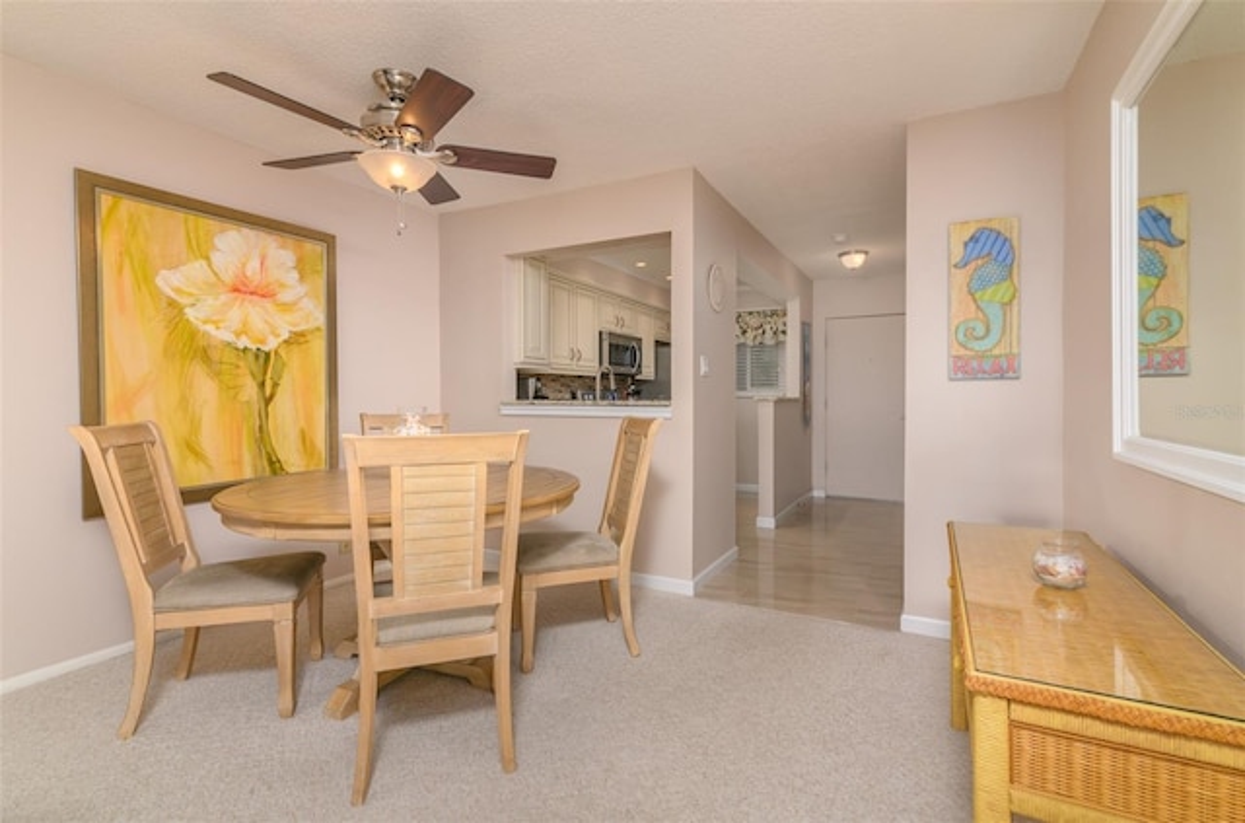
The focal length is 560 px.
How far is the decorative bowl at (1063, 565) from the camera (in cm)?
133.4
